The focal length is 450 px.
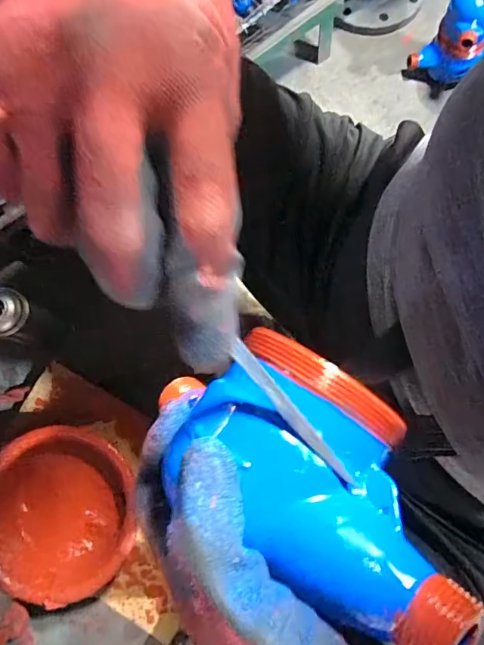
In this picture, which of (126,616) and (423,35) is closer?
(126,616)

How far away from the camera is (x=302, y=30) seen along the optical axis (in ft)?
2.34

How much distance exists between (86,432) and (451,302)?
564 mm

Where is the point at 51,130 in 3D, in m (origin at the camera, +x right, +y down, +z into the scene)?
(-0.050, -0.051, 0.119)

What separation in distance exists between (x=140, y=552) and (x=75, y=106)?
27.51 inches

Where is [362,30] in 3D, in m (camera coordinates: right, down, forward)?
(0.225, -0.545, 0.821)

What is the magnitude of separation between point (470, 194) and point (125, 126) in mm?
140

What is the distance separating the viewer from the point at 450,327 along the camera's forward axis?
222 mm

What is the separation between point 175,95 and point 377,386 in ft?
0.72

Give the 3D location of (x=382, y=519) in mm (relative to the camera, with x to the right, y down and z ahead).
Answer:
(48, 67, 158)

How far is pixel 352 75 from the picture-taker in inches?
32.21

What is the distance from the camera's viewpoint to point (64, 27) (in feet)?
0.35

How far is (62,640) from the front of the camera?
2.172 ft

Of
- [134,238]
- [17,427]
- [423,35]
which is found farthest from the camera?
[423,35]

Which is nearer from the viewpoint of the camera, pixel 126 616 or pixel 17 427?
pixel 126 616

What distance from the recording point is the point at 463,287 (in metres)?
0.20

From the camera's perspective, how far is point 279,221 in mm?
382

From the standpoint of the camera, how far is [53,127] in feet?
0.39

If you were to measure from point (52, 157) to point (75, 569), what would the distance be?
662mm

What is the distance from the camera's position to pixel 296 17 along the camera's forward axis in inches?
27.71

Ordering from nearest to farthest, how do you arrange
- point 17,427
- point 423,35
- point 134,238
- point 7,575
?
1. point 134,238
2. point 7,575
3. point 17,427
4. point 423,35

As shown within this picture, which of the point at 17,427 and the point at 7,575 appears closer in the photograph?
the point at 7,575

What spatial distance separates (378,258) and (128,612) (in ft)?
2.11
